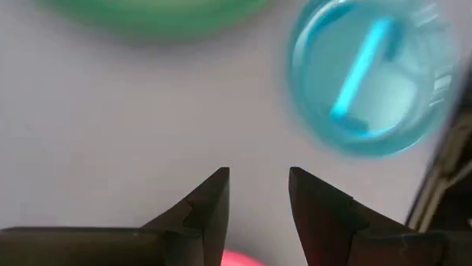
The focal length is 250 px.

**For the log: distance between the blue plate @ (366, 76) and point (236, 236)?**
18.7 centimeters.

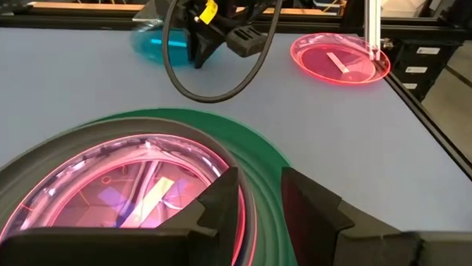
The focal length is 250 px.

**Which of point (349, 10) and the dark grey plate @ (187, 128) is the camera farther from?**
Point (349, 10).

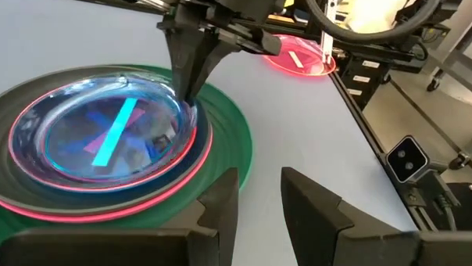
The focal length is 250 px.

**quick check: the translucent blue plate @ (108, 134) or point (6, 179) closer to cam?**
Point (6, 179).

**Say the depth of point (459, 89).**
234.6 centimeters.

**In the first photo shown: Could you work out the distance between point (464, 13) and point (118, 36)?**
31.4 centimeters.

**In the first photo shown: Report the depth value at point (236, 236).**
22.9 centimeters.

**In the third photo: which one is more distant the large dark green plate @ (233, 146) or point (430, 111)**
Point (430, 111).

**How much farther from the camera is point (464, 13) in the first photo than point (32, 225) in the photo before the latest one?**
7.0 centimeters.

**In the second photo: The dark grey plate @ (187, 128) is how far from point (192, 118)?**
2.4 centimeters.

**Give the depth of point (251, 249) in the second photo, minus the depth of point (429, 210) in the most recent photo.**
-11.7 centimeters.

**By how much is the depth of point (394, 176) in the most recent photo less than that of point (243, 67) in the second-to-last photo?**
10.8 centimeters.

